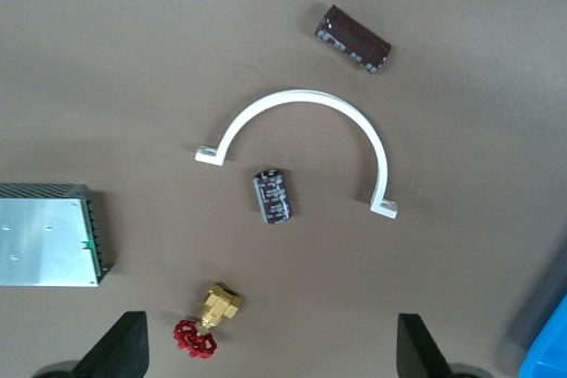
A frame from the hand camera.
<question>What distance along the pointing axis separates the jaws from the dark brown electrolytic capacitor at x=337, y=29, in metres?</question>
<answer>To be level with the dark brown electrolytic capacitor at x=337, y=29, the gripper must still advance 0.200 m.</answer>
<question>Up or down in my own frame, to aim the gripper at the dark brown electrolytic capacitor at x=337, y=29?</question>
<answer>In the tool frame, the vertical direction toward the dark brown electrolytic capacitor at x=337, y=29 is up.</answer>
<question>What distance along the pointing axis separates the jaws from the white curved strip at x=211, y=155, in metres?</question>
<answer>To be level with the white curved strip at x=211, y=155, the gripper must still advance 0.238 m.</answer>
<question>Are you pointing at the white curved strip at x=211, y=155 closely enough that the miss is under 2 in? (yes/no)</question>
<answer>No.</answer>
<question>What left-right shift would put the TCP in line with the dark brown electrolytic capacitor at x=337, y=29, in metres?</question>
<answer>The left/right gap between the gripper fingers and the dark brown electrolytic capacitor at x=337, y=29 measures 0.042 m to the right.</answer>
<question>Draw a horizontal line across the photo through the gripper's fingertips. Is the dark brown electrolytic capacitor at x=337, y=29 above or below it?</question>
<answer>The dark brown electrolytic capacitor at x=337, y=29 appears above the gripper's fingertips in the photo.</answer>
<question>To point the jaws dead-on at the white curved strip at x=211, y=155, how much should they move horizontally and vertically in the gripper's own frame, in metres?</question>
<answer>The sideways and vertical offset from the gripper's axis to the white curved strip at x=211, y=155 is 0.071 m to the left and 0.061 m up.</answer>
